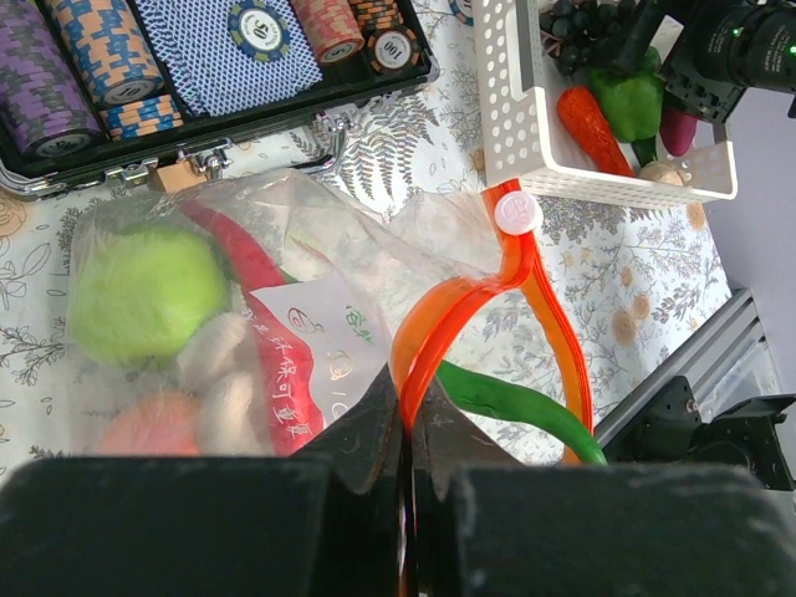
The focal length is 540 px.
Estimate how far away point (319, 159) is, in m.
0.38
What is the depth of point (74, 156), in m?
0.27
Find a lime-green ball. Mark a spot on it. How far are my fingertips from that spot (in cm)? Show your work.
Where the fingertips would meet: pixel (407, 371), depth ≈ 14.9 cm
Lime-green ball: pixel (151, 291), depth ≈ 26.2 cm
Forward = object depth - fingertip depth = 26.2 - 14.9 = 11.3 cm
Right of the fingertips ≈ -12.8 cm
Down from the fingertips ≈ -2.5 cm
Distance = √(forward² + right² + down²) = √(11.3² + (-12.8)² + (-2.5)²) = 17.3 cm
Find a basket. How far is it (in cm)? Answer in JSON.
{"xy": [535, 154], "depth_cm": 41.5}
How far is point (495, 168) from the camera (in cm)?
46.4
